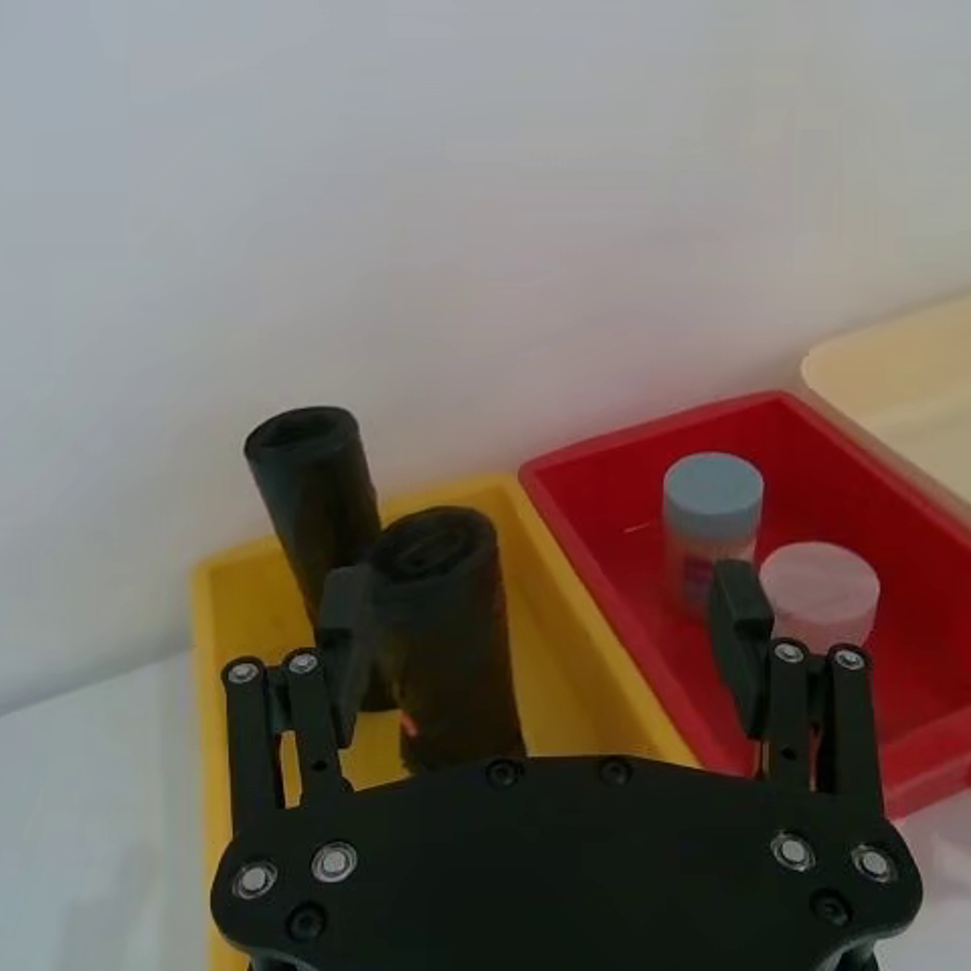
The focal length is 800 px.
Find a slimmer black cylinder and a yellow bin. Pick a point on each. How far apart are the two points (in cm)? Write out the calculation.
Slimmer black cylinder: pixel (304, 454), depth: about 31.8 cm
Yellow bin: pixel (587, 702), depth: about 37.7 cm
Offset across the image: about 16.5 cm
Depth offset = 37.7 - 31.8 = 5.9 cm
Straight-line distance = sqrt(offset across the image^2 + depth offset^2) = sqrt(16.5^2 + 5.9^2) = 17.5 cm
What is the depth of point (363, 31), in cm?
33.3
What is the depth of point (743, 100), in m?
0.417
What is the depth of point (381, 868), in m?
0.100
